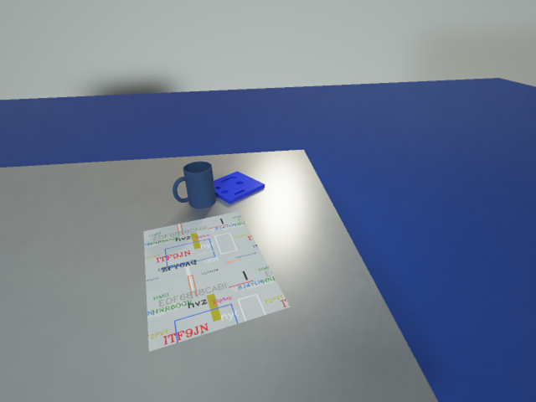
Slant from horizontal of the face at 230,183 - 4°
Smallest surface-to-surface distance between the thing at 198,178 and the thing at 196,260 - 0.043 m
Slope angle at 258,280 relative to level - 0°
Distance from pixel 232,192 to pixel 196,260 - 0.245 m
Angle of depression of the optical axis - 31°
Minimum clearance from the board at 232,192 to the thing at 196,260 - 0.038 m
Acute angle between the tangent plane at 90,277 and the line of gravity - 90°
